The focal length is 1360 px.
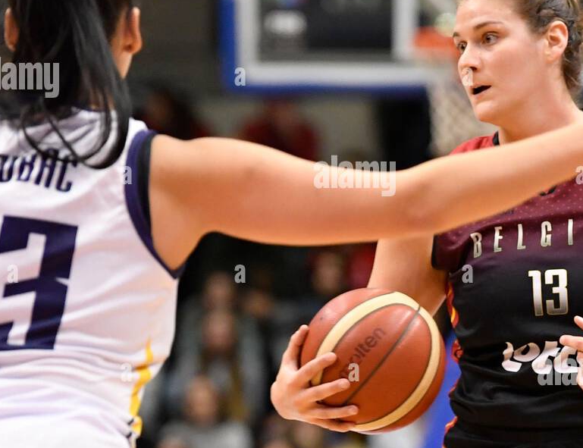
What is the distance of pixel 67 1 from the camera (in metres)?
2.63

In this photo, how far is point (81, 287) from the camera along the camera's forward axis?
8.15 feet

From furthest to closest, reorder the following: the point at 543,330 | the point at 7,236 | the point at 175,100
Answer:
the point at 175,100 → the point at 543,330 → the point at 7,236

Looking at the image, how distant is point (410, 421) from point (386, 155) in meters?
7.94

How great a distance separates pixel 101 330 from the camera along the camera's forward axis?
8.23 feet

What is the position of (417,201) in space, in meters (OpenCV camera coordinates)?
(0.23, -0.04, 2.51)

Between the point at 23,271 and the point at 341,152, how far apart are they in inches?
353

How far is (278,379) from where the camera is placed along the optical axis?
128 inches

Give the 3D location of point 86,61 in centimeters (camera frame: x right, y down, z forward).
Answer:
(-39, -31, 259)

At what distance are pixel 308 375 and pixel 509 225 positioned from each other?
24.8 inches

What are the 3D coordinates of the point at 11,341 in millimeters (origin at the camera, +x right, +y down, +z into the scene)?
(-501, 211, 2462)

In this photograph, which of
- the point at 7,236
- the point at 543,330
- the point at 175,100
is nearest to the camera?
the point at 7,236

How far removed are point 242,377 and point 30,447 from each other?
6867 mm

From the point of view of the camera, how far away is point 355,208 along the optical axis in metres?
2.48

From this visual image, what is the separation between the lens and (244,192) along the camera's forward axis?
8.18 feet

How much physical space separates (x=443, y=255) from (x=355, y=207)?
0.95 m

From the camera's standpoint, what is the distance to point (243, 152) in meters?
2.50

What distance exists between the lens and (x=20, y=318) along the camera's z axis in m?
2.46

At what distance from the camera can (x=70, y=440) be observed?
8.05ft

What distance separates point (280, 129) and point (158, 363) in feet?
25.1

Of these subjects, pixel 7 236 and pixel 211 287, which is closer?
pixel 7 236

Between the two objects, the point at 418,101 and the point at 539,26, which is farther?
the point at 418,101

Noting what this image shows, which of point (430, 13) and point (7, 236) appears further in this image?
point (430, 13)
